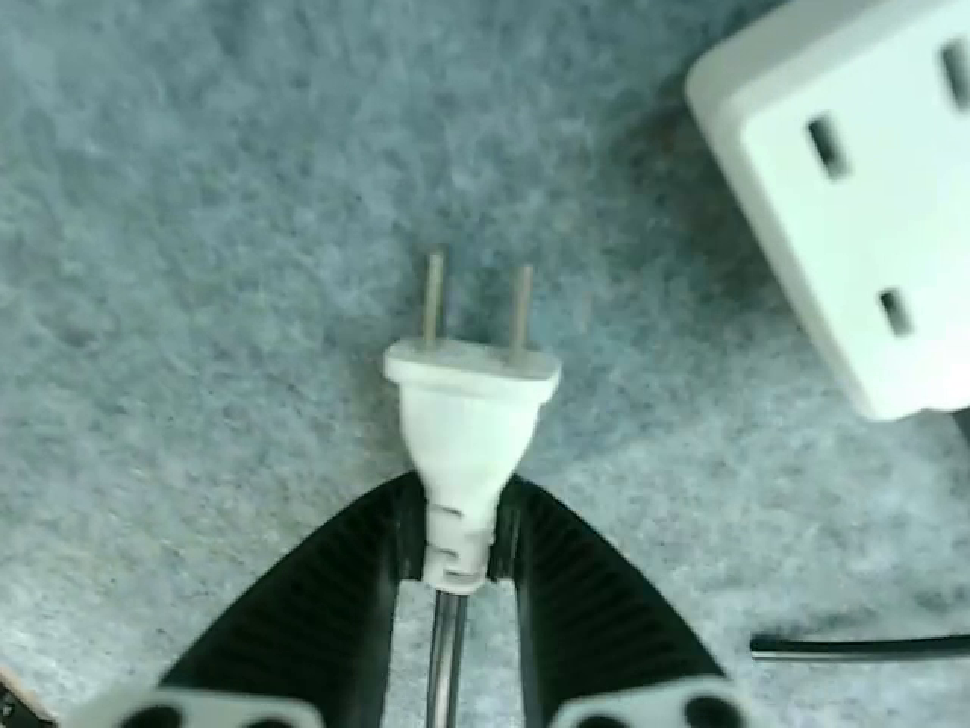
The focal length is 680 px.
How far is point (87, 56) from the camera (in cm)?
8.6
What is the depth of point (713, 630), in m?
0.134
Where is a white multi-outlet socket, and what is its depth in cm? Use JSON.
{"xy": [829, 106], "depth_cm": 6.3}
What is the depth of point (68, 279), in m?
0.104
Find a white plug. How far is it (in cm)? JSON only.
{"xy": [473, 398], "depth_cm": 9.5}
